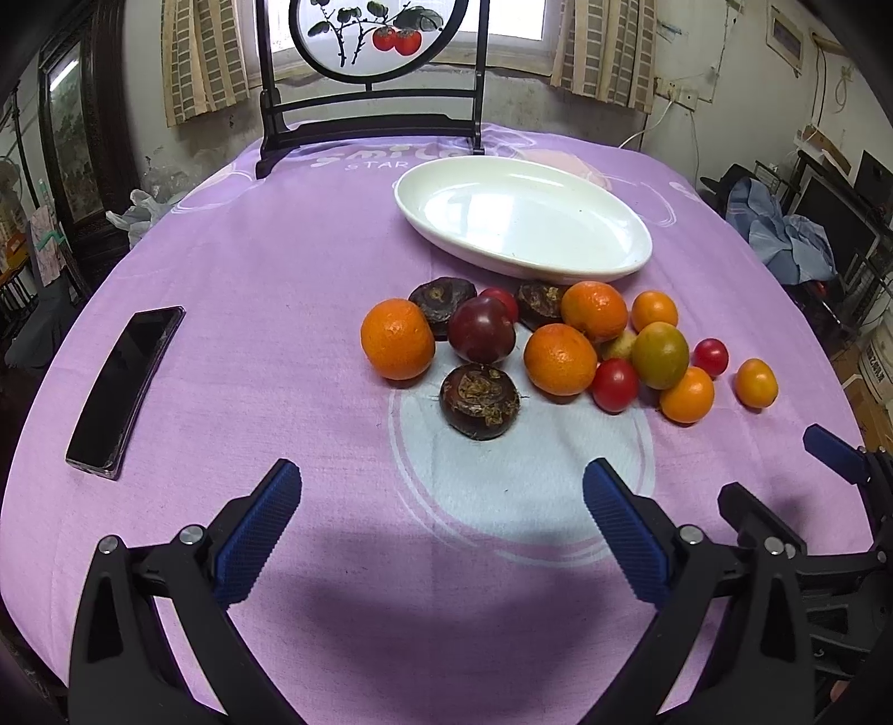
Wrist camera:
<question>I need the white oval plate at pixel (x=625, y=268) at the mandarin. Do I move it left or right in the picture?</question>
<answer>Left.</answer>
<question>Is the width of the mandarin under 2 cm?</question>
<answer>No.</answer>
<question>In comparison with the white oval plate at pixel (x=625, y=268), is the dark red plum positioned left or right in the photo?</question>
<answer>Left.</answer>
